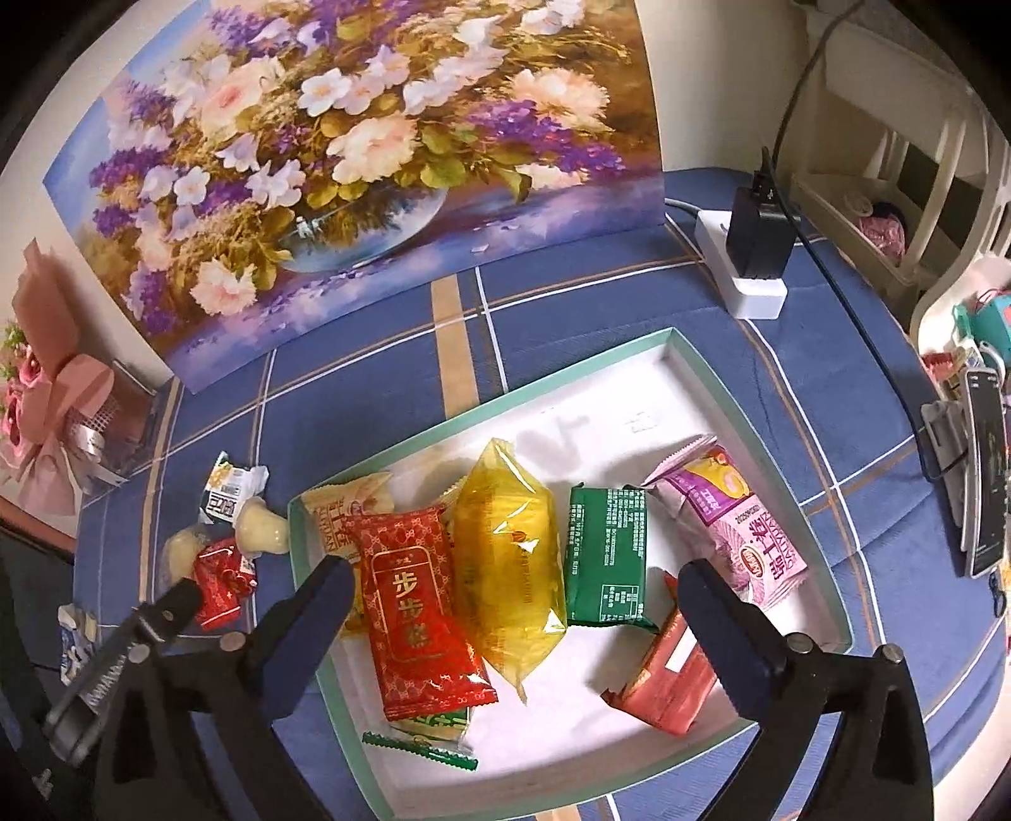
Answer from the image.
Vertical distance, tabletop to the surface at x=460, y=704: 27mm
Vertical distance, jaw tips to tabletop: 96mm
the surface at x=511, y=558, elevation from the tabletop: 56mm
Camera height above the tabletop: 226mm
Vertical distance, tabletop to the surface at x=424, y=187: 91mm
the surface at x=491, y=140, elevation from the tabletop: 115mm
